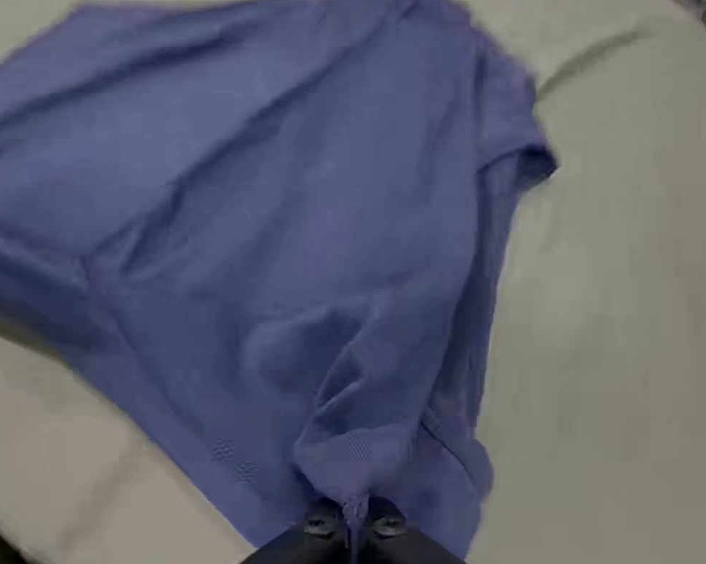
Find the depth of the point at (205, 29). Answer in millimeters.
236

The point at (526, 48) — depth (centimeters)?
34.5

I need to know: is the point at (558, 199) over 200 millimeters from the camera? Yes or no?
yes

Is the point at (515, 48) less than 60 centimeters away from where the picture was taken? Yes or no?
yes

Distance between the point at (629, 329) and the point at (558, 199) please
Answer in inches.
3.6

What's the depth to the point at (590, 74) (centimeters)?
34.0

